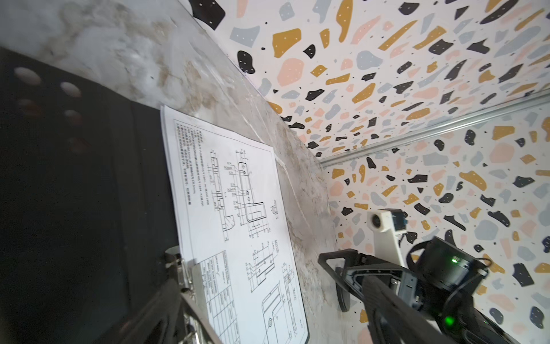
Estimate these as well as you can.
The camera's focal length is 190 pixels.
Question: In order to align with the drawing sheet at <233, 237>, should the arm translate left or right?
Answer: left

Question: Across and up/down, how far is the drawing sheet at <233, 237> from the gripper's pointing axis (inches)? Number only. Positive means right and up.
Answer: -1.4, -2.1

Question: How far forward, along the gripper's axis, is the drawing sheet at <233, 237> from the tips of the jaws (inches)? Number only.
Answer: 3.7

